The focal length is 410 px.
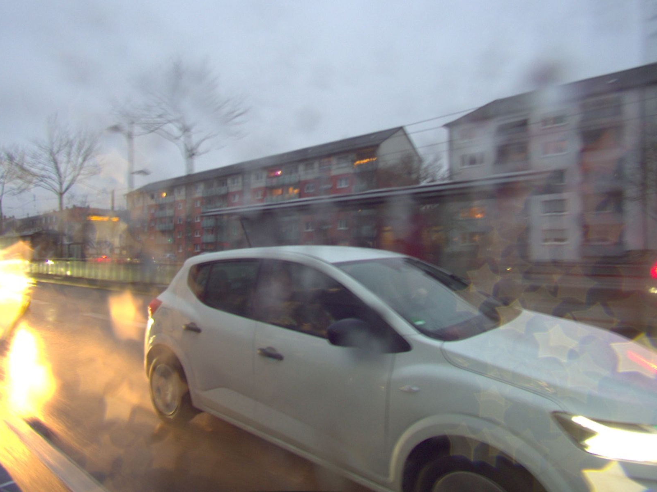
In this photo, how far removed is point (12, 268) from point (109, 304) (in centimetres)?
270

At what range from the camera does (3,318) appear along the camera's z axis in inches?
413

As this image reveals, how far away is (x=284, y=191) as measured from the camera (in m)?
59.6

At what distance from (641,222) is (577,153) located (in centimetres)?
748

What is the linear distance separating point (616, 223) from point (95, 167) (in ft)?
131

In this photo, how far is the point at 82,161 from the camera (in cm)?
2301

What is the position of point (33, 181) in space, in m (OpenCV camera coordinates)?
(-15.67, -3.31, 20.68)

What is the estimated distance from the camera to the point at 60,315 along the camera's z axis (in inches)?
366

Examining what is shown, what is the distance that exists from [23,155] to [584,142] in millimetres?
43184

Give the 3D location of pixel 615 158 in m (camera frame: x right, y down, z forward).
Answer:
(23.64, -7.06, 35.78)

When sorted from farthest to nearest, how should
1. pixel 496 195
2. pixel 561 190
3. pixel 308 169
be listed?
1. pixel 308 169
2. pixel 561 190
3. pixel 496 195

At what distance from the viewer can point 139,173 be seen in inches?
646

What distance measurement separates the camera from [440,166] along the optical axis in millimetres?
41511

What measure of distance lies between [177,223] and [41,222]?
79.3 ft

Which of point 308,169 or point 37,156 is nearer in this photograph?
point 37,156

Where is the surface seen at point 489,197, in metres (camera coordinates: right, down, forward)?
(2.92, -0.86, 7.75)

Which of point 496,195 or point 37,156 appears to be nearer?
point 496,195

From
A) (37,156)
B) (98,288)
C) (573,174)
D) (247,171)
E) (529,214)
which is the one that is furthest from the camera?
(247,171)

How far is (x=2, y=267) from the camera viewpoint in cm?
1231

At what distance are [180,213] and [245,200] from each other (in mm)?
18440

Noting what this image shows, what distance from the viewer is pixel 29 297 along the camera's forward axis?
35.6 ft

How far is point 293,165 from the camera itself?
57920 mm
